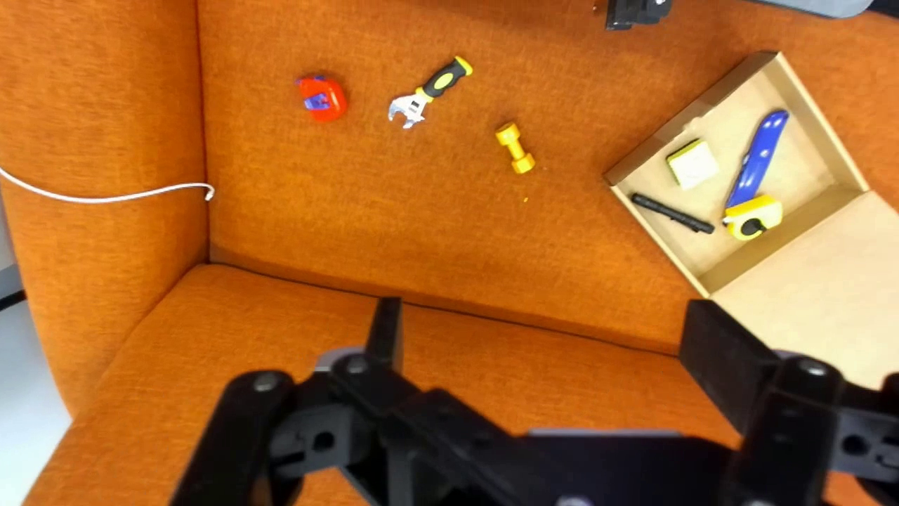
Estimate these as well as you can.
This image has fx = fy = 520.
Tell me which of the seat seen at (393, 218) and the wrench seen at (438, 81) sits nearer to the lens. -> The wrench.
Tell me if the tape measure seen at (761, 211) would slide into a 8 centimeters opening without touching the sides. (yes/no) -> Yes.
depth of the tape measure seen at (761, 211) -> Around 71.8 centimeters.
